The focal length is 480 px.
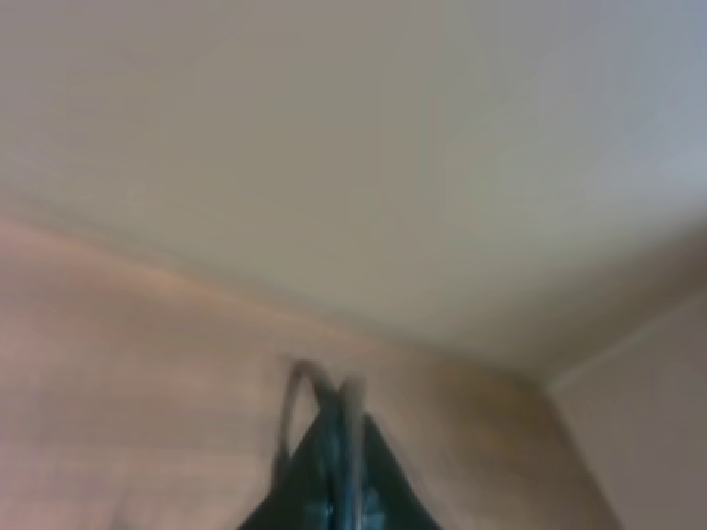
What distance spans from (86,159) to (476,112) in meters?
0.430

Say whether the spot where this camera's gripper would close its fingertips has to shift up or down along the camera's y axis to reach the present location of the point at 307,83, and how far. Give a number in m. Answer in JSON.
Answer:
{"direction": "up", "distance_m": 0.219}

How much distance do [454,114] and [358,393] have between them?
397 mm

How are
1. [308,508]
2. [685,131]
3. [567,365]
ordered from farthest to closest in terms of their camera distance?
1. [567,365]
2. [685,131]
3. [308,508]

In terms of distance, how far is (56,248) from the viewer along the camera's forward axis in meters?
0.518

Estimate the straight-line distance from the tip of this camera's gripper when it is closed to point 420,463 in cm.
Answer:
63.2

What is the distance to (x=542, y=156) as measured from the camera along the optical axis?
631 mm

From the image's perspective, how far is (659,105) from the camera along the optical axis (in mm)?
616

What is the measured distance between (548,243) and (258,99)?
51.1 centimetres

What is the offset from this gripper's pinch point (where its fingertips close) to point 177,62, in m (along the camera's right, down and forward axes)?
(-0.162, -0.222, 0.345)

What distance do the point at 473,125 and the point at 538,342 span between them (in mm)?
575

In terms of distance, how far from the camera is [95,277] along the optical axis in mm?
525

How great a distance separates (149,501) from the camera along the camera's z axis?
40.7 centimetres

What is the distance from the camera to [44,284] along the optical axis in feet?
1.577

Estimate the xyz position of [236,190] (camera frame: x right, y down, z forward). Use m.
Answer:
(-0.137, -0.087, 0.556)

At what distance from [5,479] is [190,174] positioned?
0.324 m

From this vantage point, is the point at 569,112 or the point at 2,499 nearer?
the point at 2,499

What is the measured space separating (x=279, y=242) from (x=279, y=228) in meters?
0.022

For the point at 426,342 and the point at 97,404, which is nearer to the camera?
the point at 97,404

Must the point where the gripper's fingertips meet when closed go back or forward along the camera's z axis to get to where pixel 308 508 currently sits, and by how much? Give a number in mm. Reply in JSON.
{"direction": "back", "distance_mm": 33}

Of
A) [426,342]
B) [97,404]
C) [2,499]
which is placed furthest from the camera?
[426,342]

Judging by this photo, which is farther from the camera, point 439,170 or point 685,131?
point 685,131

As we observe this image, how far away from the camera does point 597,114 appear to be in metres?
0.601

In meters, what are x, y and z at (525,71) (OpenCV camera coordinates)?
(0.192, -0.217, 0.535)

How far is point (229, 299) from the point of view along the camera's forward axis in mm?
640

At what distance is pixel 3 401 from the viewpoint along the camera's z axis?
1.268ft

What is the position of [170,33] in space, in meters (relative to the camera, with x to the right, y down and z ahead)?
(-0.164, -0.207, 0.422)
